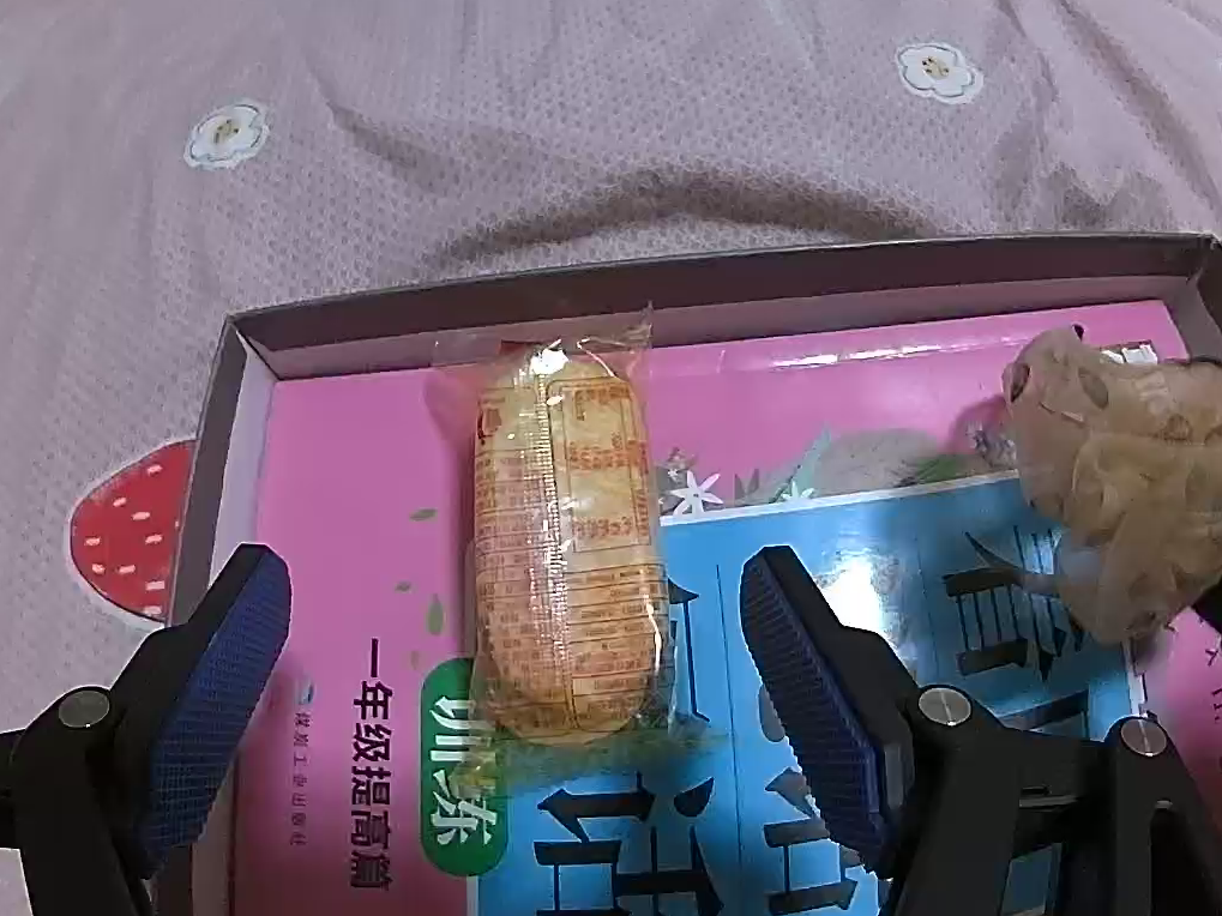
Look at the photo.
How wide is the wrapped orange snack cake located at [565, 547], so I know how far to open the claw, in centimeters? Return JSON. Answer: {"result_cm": 3.8}
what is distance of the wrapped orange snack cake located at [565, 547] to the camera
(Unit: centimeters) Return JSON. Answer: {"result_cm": 14.5}
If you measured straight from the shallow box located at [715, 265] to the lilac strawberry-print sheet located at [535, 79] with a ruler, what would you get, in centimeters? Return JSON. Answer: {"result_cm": 11.2}
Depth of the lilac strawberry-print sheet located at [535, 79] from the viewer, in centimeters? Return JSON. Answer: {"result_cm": 24.7}
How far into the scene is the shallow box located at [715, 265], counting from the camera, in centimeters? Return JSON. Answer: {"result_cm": 17.7}
